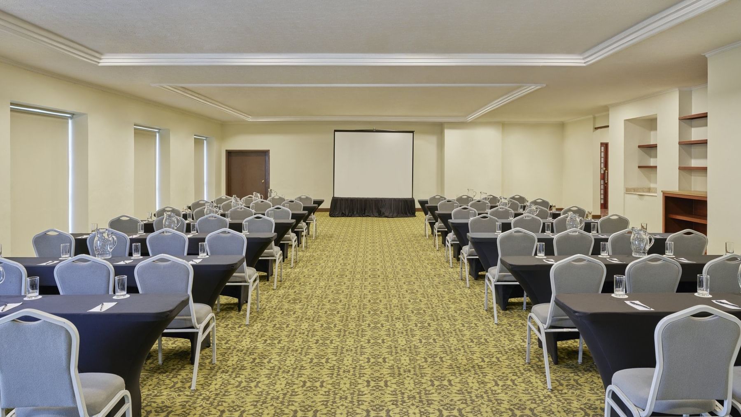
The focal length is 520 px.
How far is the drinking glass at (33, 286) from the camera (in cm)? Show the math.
Endpoints: (33, 276), (33, 299)
True span ≈ 14.7 cm
Apparent span = 299 − 276 = 23 px
Distance from the camera = focal length × true span ÷ apparent span = 520 × 14.7 ÷ 23 = 332.3 cm
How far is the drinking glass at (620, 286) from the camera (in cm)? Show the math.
Endpoints: (619, 275), (619, 298)
True span ≈ 15.3 cm
Apparent span = 298 − 275 = 23 px
Distance from the camera = focal length × true span ÷ apparent span = 520 × 15.3 ÷ 23 = 345.9 cm
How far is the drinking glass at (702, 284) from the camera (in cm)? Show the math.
Endpoints: (703, 274), (703, 297)
True span ≈ 15.6 cm
Apparent span = 297 − 274 = 23 px
Distance from the camera = focal length × true span ÷ apparent span = 520 × 15.6 ÷ 23 = 352.7 cm
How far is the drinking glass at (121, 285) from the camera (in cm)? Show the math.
Endpoints: (121, 275), (121, 298)
True span ≈ 15.2 cm
Apparent span = 298 − 275 = 23 px
Distance from the camera = focal length × true span ÷ apparent span = 520 × 15.2 ÷ 23 = 343.7 cm
